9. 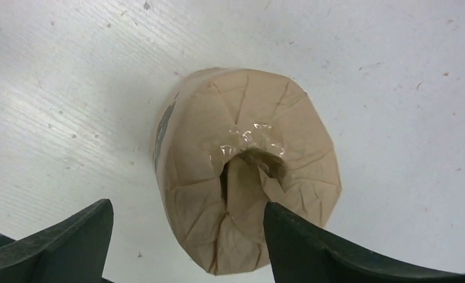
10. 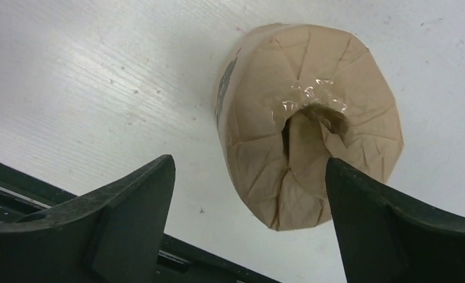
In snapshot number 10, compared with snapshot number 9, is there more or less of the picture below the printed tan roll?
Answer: more
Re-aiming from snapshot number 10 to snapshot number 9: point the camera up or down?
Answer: up
